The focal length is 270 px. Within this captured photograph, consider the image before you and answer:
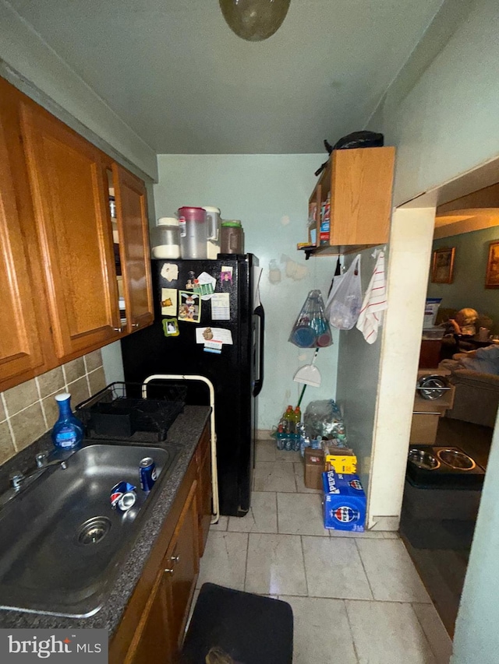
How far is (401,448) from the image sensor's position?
1607 mm

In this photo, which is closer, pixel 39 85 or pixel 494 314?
pixel 39 85

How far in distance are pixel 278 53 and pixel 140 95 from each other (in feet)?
2.55

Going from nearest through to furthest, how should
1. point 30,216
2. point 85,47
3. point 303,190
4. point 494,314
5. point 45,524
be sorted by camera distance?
1. point 30,216
2. point 45,524
3. point 85,47
4. point 303,190
5. point 494,314

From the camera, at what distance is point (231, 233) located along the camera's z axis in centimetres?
179

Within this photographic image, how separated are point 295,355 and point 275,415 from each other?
0.63 m

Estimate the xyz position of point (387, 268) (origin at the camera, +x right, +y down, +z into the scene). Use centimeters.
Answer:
(72, -33, 142)

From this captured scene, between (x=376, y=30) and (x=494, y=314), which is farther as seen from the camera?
(x=494, y=314)

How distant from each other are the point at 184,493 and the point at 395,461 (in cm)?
126

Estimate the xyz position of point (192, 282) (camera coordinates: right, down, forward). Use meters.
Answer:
(-0.32, -0.28, 1.51)

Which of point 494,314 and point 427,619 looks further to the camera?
point 494,314

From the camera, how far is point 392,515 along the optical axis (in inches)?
67.2

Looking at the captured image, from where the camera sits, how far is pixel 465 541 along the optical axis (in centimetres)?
164

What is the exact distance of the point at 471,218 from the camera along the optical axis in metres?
3.06

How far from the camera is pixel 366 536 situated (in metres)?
1.69

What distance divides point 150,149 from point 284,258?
4.38 ft

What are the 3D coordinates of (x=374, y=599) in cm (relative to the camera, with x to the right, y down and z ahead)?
(63, 135, 137)

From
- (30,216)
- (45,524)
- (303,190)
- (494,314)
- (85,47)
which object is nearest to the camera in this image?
(30,216)

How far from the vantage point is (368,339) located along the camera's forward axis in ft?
5.17

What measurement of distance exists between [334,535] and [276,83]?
2.60m

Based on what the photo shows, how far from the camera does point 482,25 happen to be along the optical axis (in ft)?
2.60

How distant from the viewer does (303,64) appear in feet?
4.11

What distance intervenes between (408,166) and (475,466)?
2.18m
